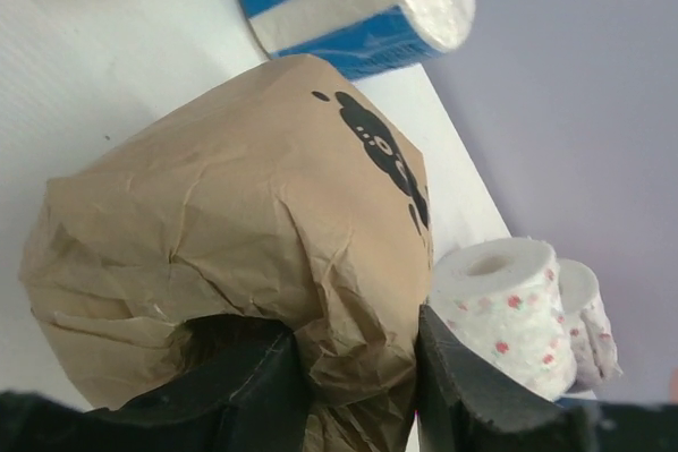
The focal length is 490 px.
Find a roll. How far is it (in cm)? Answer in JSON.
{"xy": [376, 23], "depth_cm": 25.7}
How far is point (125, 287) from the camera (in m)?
0.106
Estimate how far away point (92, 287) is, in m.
0.107
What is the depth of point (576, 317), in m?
0.503
